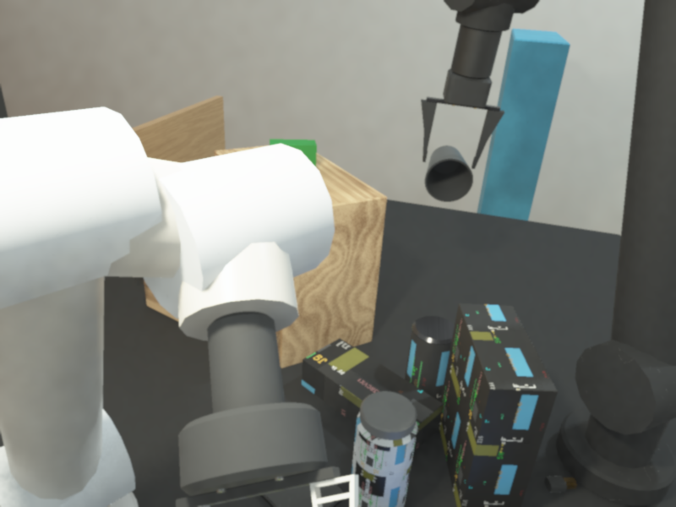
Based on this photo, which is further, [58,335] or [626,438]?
[626,438]

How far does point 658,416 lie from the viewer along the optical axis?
1.908 ft

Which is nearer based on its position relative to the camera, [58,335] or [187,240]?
[187,240]

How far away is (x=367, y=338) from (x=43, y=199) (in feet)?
2.297

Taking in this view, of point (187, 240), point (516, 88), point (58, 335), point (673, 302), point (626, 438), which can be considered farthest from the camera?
point (516, 88)

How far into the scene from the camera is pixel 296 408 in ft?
0.946

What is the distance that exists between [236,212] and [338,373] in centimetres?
48.7

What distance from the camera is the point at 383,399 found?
58.7cm

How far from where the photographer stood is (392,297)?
1045mm

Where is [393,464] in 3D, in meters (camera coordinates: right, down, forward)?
(0.059, 0.223, 0.566)

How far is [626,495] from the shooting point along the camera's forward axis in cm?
64.1

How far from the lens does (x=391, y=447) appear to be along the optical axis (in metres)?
0.554

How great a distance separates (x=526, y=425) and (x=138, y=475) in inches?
18.07

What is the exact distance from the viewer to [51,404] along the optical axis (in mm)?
371

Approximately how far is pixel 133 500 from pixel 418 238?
0.877 meters

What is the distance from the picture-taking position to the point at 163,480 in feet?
2.121

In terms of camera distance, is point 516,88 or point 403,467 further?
point 516,88

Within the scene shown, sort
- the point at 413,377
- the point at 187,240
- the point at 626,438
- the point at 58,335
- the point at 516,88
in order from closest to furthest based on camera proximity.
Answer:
the point at 187,240 → the point at 58,335 → the point at 626,438 → the point at 413,377 → the point at 516,88

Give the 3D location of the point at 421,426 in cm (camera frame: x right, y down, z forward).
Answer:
(10.8, 22.4, 69.2)

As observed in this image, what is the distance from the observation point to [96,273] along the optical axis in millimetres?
302

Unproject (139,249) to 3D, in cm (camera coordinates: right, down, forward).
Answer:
(-11.3, -0.2, 30.3)

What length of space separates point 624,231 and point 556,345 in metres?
0.388

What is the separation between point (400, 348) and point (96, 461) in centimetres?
53.1
